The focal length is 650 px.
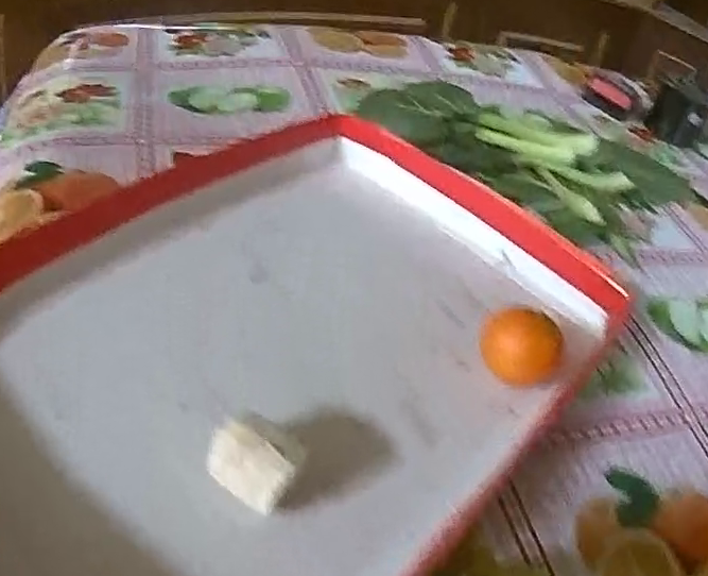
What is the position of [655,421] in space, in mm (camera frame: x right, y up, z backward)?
(143, -58, -281)

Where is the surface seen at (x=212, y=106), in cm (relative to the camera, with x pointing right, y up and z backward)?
(-9.6, 12.8, -43.2)

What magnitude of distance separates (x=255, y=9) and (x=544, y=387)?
1079 mm

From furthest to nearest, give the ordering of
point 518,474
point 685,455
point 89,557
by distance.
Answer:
point 685,455, point 518,474, point 89,557

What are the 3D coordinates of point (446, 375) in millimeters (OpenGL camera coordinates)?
(38, -36, -268)

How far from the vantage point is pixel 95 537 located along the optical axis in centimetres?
18.2

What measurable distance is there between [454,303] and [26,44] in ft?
3.460

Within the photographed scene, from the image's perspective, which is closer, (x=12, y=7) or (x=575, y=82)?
(x=575, y=82)

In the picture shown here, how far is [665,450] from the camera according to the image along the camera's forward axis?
0.269 m

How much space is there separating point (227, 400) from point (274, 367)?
0.025 meters

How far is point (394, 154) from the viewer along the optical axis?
1.207ft

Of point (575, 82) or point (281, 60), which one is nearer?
point (281, 60)

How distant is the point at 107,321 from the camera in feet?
0.834

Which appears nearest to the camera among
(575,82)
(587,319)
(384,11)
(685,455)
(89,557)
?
(89,557)

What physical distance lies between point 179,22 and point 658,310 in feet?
3.417

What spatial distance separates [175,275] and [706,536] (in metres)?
0.259

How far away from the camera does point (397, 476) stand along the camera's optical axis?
223mm

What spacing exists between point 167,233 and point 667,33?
150.2 cm

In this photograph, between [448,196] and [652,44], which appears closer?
[448,196]

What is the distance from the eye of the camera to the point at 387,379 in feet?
0.849

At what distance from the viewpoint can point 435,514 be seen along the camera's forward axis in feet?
0.703

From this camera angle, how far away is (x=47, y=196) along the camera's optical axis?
319 millimetres

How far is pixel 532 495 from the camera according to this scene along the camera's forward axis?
0.778 ft
